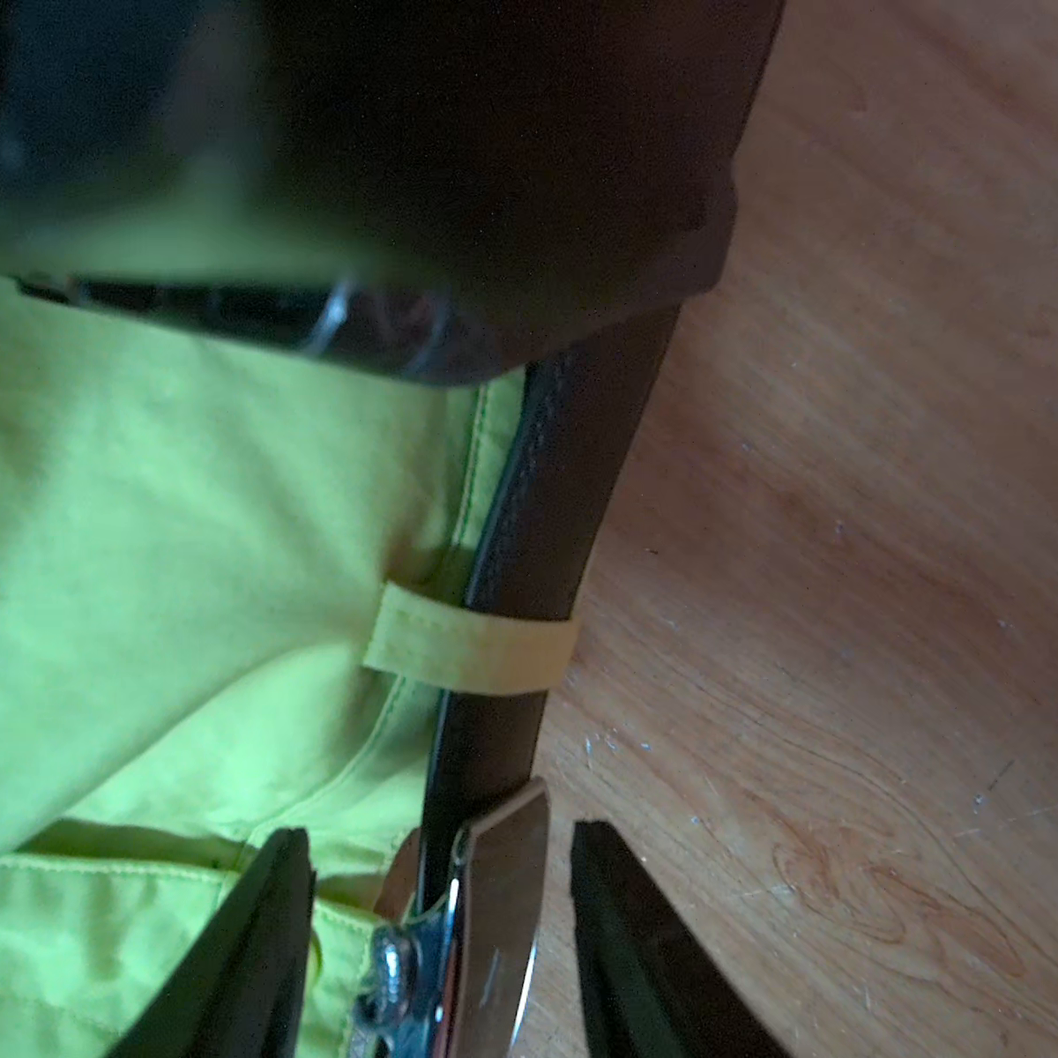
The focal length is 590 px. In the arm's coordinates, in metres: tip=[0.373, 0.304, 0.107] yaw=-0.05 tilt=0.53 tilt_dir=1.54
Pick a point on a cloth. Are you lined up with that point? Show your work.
Cloth: at (10, 545)
Spot straight below the gripper: (446, 857)
Gap right in the picture ≈ -0.070 m
Gap up in the picture ≈ 0.046 m
Picture right, in the arm's axes = (cos(yaw), sin(yaw)) = (cos(-0.05), sin(-0.05)) = (0.999, -0.050)
Picture up, in the arm's axes = (-sin(yaw), cos(yaw)) = (0.050, 0.999)
Move = gap right * picture right + gap up * picture up = -0.070 * (0.999, -0.050) + 0.046 * (0.050, 0.999) = (-0.068, 0.049) m
New position = tip + move = (0.373, 0.304) + (-0.068, 0.049) = (0.305, 0.353) m
Length of the move = sqrt((-0.068)^2 + 0.049^2) = 0.084 m
Lined up (within 0.02 m)? 0.084 >= 0.02, so no
